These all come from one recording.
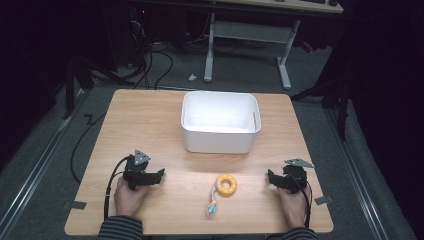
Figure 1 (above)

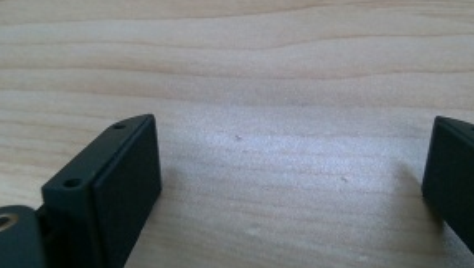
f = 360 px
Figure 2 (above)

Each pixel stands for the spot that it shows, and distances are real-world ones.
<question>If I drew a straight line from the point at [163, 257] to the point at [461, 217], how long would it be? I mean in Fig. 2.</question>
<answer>about 72 mm</answer>
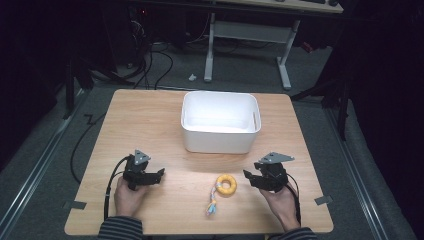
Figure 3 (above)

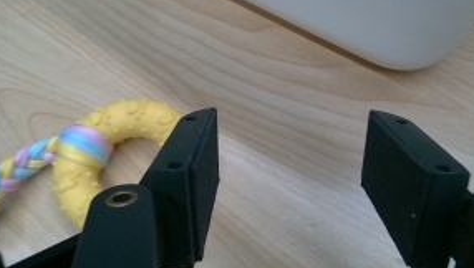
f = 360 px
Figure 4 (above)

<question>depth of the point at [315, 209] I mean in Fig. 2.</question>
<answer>about 100 mm</answer>
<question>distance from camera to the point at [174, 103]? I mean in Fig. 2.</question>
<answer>about 117 mm</answer>
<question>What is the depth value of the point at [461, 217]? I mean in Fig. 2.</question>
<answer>about 74 mm</answer>
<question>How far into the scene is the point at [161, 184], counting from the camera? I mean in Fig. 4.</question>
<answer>about 76 mm</answer>
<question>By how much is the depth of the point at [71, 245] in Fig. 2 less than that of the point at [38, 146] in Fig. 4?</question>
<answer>116 mm</answer>
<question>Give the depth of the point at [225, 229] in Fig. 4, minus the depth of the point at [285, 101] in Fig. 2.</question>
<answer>55 mm</answer>
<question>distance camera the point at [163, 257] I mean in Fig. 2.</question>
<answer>about 96 mm</answer>
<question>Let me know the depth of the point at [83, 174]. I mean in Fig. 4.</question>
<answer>about 168 mm</answer>
